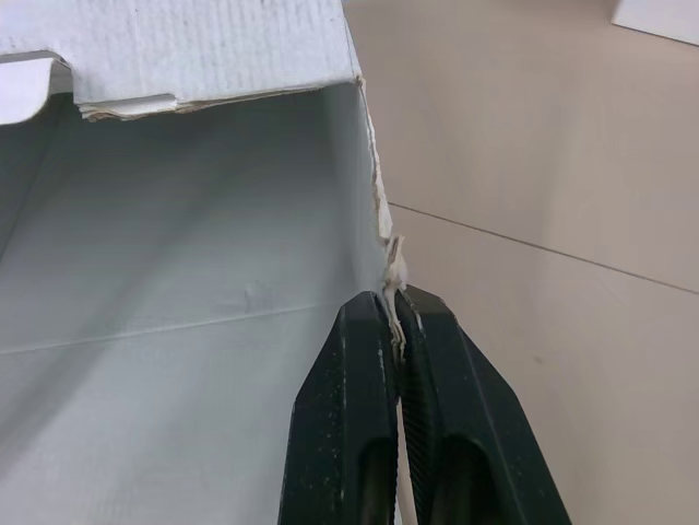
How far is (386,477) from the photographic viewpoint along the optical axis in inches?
2.42

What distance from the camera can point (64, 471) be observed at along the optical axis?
13.7 cm

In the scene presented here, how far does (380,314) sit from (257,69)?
0.168 ft

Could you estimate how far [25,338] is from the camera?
157 millimetres

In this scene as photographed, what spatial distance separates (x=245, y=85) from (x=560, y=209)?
0.546ft

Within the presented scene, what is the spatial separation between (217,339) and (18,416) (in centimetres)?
6.9

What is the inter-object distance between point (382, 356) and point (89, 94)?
70 mm

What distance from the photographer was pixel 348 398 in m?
0.064

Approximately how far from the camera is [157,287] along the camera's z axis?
0.165 m

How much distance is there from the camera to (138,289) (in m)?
0.165

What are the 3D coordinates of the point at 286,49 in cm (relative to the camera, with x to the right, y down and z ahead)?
(-1.2, -4.1, 8.1)

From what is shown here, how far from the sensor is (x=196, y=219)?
172 mm

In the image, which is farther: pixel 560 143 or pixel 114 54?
pixel 560 143

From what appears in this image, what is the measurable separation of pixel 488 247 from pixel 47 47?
164 mm

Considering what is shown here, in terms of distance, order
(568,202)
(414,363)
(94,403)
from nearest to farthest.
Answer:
(414,363) → (94,403) → (568,202)

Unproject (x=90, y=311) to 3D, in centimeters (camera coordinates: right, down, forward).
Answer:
(-9.7, 1.6, 16.2)

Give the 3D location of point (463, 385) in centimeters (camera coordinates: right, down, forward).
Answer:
(1.7, 1.7, 6.5)

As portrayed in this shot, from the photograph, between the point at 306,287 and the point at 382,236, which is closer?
the point at 382,236

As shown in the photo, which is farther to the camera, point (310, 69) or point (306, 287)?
point (306, 287)

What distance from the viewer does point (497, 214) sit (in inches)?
7.75

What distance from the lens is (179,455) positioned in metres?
0.137

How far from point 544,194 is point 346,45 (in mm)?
151

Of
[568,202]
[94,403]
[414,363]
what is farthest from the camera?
[568,202]
